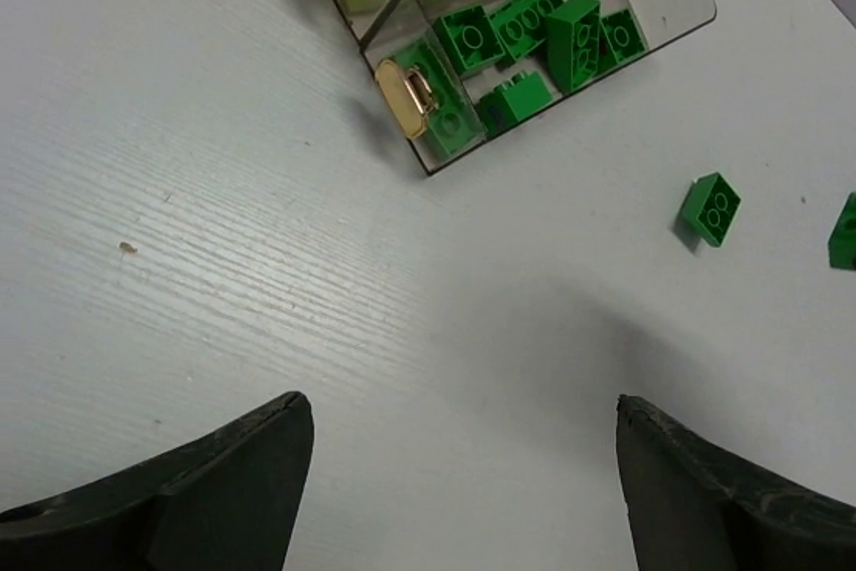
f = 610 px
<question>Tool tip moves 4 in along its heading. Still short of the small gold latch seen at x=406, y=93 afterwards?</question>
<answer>yes</answer>
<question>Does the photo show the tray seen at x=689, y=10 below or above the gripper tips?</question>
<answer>above</answer>
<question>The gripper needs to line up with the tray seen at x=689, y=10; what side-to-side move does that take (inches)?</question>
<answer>right 5.6 in</answer>
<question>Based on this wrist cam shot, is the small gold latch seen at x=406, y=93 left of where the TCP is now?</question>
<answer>yes</answer>
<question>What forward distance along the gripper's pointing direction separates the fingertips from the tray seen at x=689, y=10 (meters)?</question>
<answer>~0.350 m</answer>
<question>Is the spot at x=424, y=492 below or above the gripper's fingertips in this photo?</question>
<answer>below</answer>
